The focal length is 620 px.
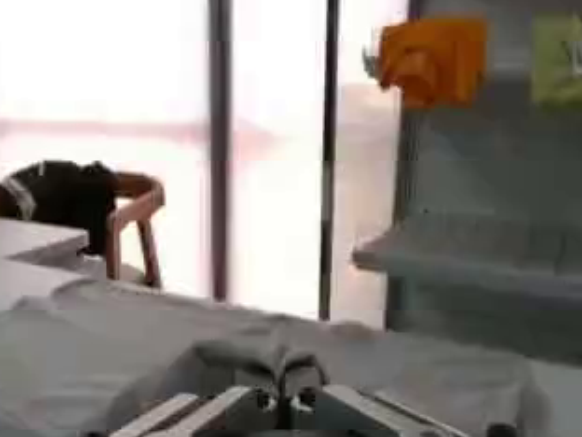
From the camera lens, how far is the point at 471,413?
0.48 m

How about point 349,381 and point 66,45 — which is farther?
point 66,45

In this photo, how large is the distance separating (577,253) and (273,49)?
1.09 metres

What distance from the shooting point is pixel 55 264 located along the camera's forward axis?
1.02 metres

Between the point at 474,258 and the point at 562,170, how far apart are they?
1.239 ft

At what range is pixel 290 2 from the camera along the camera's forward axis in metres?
1.85

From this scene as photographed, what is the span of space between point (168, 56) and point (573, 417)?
1875 mm

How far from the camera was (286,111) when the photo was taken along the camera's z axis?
191.4 cm

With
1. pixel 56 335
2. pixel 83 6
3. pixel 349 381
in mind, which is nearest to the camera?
pixel 349 381

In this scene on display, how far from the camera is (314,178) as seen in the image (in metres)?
1.90

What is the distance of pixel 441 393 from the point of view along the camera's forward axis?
0.51 metres

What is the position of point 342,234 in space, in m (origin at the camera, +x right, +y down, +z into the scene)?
(0.128, 0.042, 1.586)

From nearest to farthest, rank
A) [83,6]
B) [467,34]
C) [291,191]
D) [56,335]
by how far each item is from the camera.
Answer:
[56,335] < [467,34] < [291,191] < [83,6]

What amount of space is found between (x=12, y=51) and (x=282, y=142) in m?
1.26

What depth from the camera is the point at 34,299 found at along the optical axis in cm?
71.1

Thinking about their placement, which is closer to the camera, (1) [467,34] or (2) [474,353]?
(2) [474,353]

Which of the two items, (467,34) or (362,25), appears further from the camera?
(362,25)

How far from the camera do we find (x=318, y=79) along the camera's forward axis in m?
1.84

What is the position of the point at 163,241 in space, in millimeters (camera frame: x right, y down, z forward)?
(-470, 86, 2245)

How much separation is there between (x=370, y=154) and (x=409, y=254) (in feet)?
1.37

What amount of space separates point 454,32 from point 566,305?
27.12 inches

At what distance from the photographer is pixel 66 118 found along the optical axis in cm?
236.5

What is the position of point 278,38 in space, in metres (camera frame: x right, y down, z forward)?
(-0.039, -0.540, 1.888)
